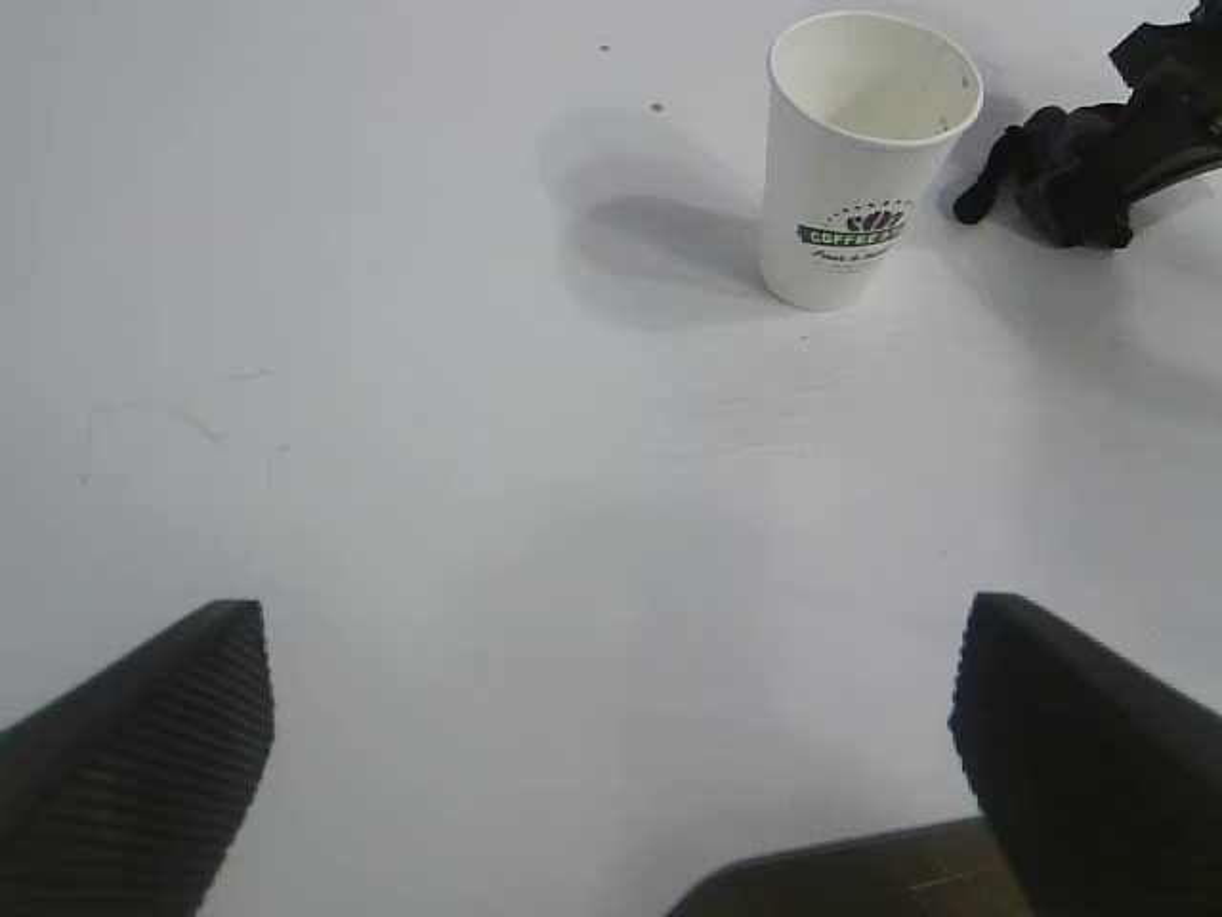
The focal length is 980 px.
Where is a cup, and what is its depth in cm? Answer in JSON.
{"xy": [875, 94], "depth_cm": 43.1}
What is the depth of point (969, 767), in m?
0.12
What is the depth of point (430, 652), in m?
0.37
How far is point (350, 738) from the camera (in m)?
0.35
